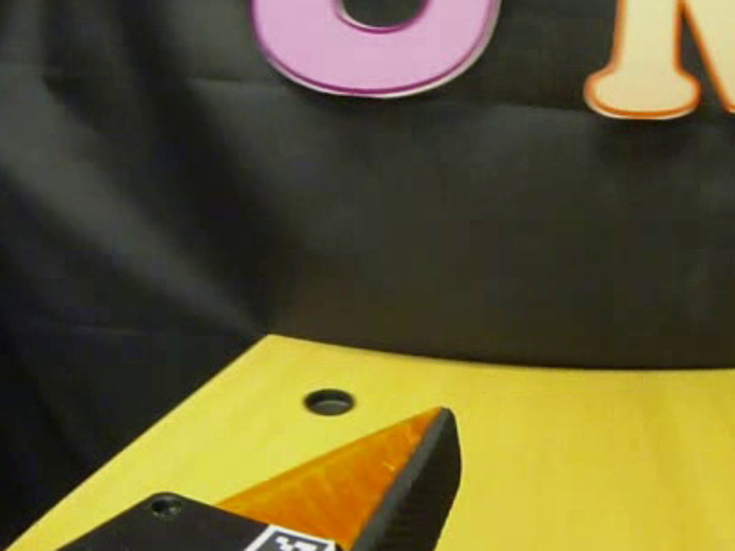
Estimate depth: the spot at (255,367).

649 millimetres.

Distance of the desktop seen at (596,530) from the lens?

377 millimetres.

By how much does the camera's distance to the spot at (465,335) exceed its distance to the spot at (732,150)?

148 millimetres.

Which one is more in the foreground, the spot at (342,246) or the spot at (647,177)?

The spot at (647,177).

